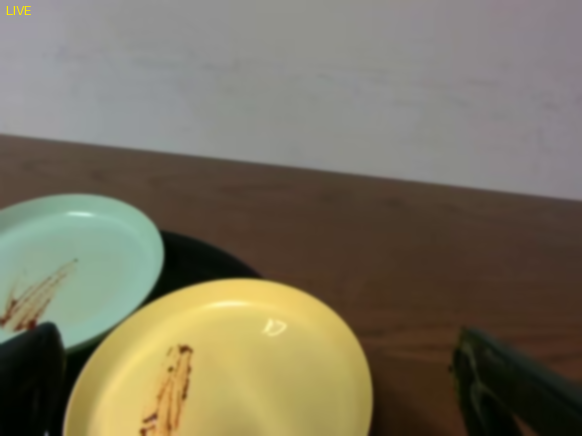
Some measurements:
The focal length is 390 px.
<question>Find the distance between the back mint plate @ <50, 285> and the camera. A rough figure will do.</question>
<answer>Roughly 313 mm</answer>
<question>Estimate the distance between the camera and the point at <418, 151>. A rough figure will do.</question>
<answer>Roughly 598 mm</answer>
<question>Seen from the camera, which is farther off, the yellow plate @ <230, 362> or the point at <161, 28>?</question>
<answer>The point at <161, 28></answer>
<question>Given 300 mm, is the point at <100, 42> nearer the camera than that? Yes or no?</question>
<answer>No</answer>
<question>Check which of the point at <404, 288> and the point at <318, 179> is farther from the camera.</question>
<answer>The point at <318, 179></answer>
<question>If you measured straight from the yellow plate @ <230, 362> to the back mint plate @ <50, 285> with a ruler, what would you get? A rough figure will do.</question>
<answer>Roughly 172 mm</answer>
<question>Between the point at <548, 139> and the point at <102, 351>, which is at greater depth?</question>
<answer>The point at <548, 139></answer>
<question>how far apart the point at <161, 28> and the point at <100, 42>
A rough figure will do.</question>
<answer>Roughly 98 mm</answer>
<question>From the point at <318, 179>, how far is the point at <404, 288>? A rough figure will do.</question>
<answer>Roughly 241 mm</answer>
